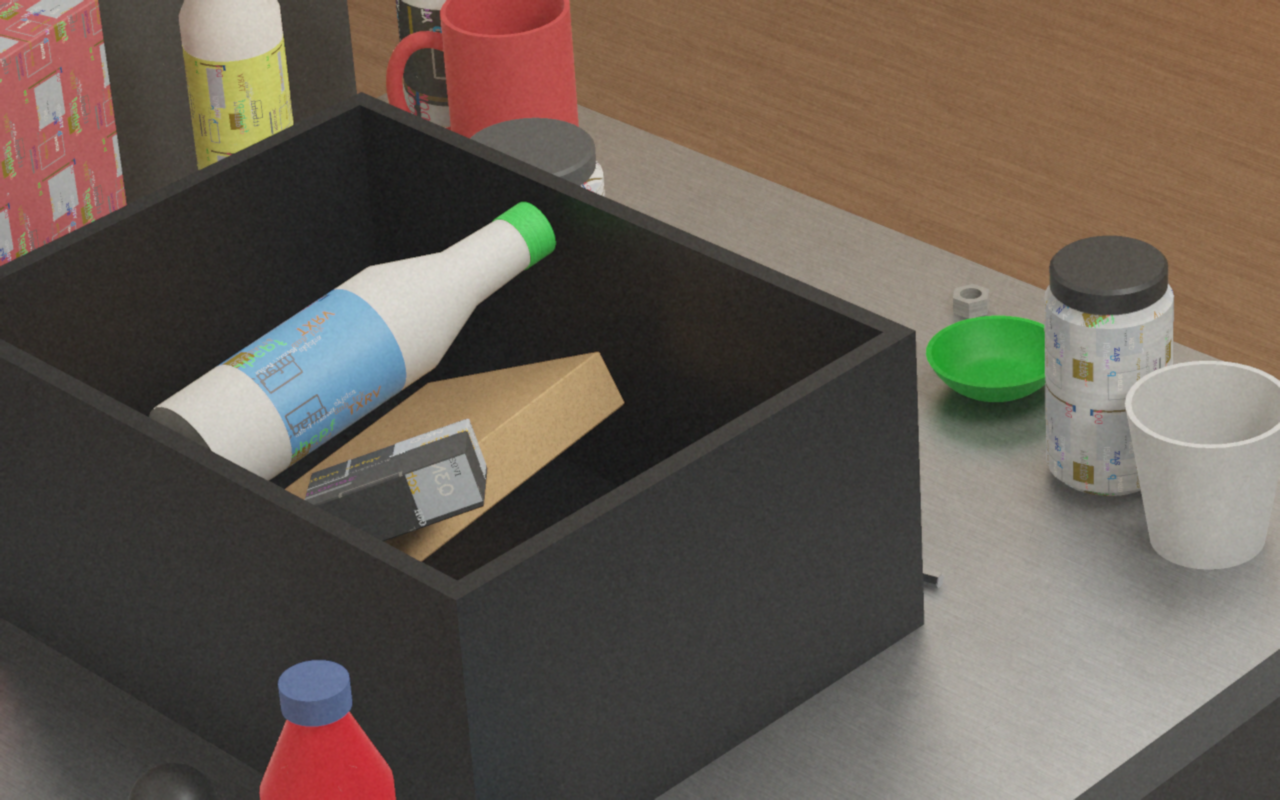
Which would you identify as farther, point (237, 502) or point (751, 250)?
point (751, 250)

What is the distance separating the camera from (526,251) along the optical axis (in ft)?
6.961

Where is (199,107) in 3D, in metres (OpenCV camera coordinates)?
(-0.260, -0.172, 2.475)

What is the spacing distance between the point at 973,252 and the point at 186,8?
176.5cm

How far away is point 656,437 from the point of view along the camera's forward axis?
217.5 cm

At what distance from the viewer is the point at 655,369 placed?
2.151 metres

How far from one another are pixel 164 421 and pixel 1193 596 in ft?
1.705

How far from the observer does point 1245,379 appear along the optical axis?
2.133 m

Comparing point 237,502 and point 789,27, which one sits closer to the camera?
point 237,502

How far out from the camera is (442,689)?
6.138ft

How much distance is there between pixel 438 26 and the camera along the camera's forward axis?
8.266 feet

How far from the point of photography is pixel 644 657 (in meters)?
1.942

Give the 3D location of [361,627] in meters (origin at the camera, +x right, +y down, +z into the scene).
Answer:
(-0.126, 0.103, 1.899)

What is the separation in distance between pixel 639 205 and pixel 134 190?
1.209ft

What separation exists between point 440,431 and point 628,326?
0.153m

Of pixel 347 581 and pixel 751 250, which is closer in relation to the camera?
pixel 347 581

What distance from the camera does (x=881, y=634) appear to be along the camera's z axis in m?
2.071
